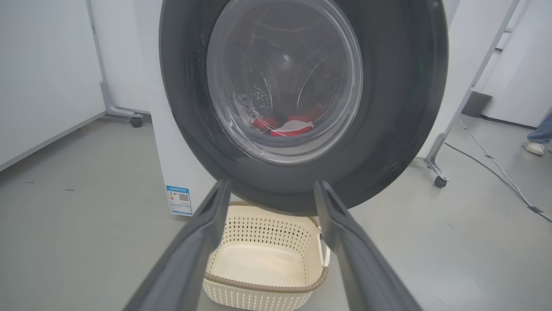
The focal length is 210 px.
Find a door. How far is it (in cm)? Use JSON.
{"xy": [401, 108], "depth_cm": 26.7}
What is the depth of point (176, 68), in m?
0.395
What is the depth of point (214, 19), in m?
0.383
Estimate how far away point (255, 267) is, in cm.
57.1
